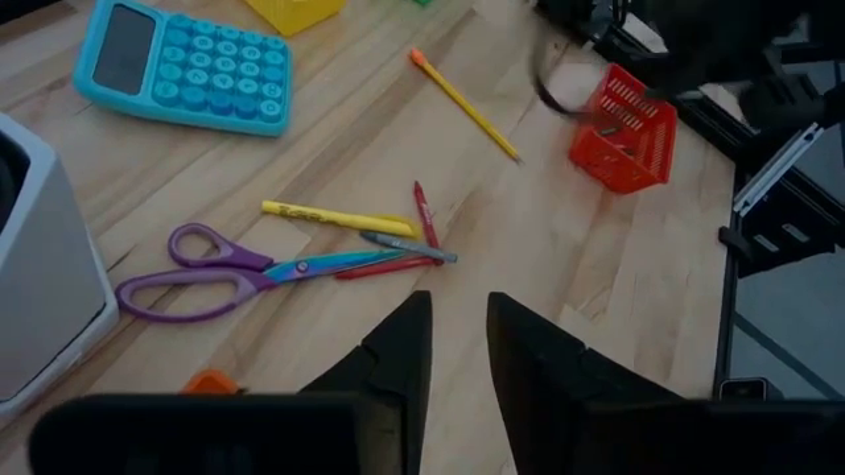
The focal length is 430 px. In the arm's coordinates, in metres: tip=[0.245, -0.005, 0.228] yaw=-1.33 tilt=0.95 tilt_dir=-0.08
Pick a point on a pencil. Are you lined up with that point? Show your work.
Pencil: at (465, 104)
Where the gripper would land if lowered straight down: (304, 426)
Error right in the image ~ 0.129 m
Error up in the image ~ 0.343 m
Image right, in the arm's axes = (cos(yaw), sin(yaw)) = (cos(-1.33), sin(-1.33)) = (0.238, -0.971)
Image up, in the arm's axes = (-sin(yaw), cos(yaw)) = (0.971, 0.238)
Move = error right * image right + error up * image up = 0.129 * (0.238, -0.971) + 0.343 * (0.971, 0.238) = (0.364, -0.044) m
Target = tip + move = (0.245, -0.005) + (0.364, -0.044) = (0.609, -0.049) m
Distance to move = sqrt(0.364**2 + (-0.044)**2) = 0.367 m
Lined up (within 0.02 m)? 0.367 >= 0.02, so no
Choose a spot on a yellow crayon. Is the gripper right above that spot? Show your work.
Yellow crayon: at (338, 218)
Where the gripper would land if lowered straight down: (304, 426)
Error right in the image ~ 0.003 m
Error up in the image ~ 0.162 m
Image right, in the arm's axes = (cos(yaw), sin(yaw)) = (cos(-1.33), sin(-1.33)) = (0.238, -0.971)
Image up, in the arm's axes = (-sin(yaw), cos(yaw)) = (0.971, 0.238)
Move = error right * image right + error up * image up = 0.003 * (0.238, -0.971) + 0.162 * (0.971, 0.238) = (0.158, 0.036) m
Target = tip + move = (0.245, -0.005) + (0.158, 0.036) = (0.403, 0.031) m
Distance to move = sqrt(0.158**2 + 0.036**2) = 0.162 m
Lined up (within 0.02 m)? 0.162 >= 0.02, so no
